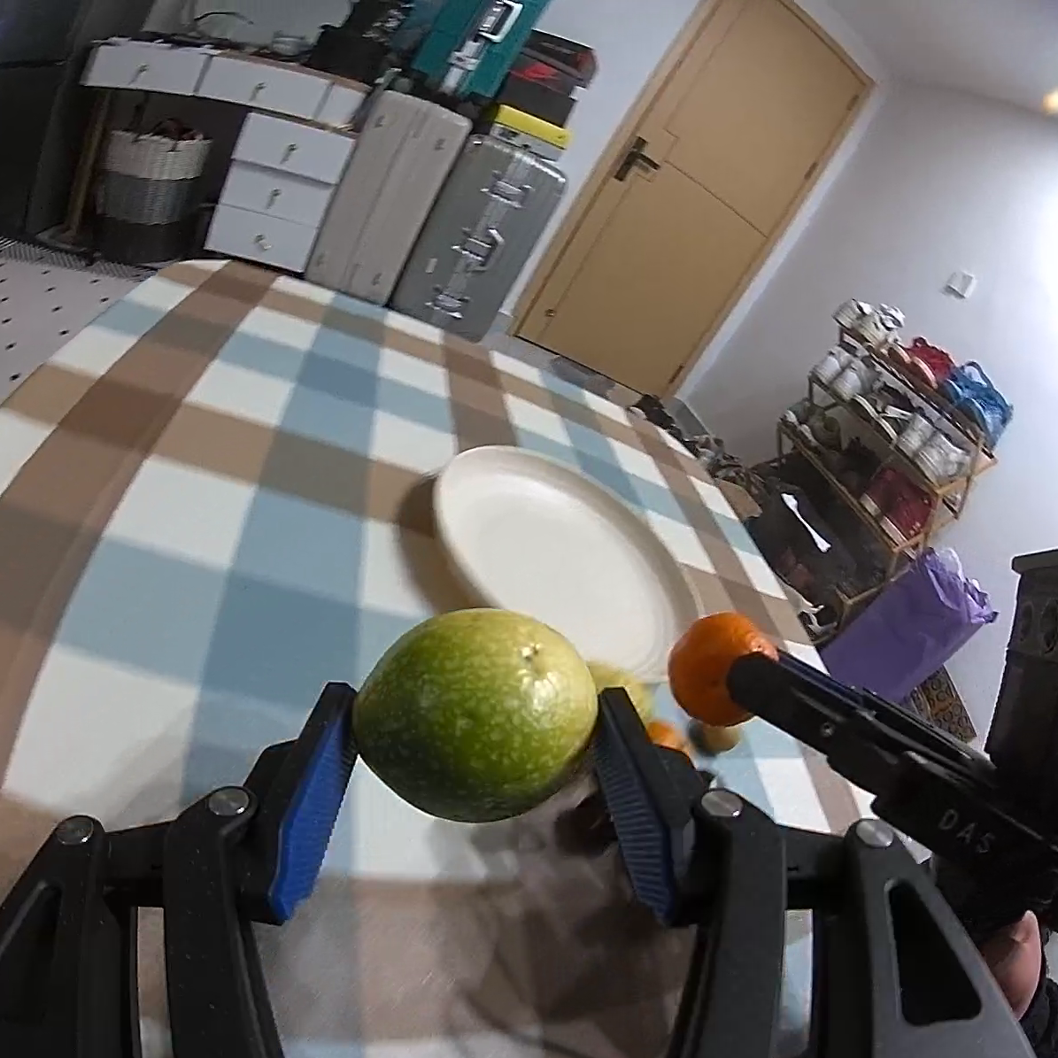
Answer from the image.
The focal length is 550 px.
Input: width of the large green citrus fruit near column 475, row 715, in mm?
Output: 45 mm.
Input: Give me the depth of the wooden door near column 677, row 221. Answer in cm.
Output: 192 cm.
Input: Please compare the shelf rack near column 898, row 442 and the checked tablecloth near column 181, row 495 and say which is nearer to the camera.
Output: The checked tablecloth.
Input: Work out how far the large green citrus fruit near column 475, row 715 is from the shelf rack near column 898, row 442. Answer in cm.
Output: 165 cm.
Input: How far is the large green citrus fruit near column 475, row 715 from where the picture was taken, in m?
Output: 0.10 m.
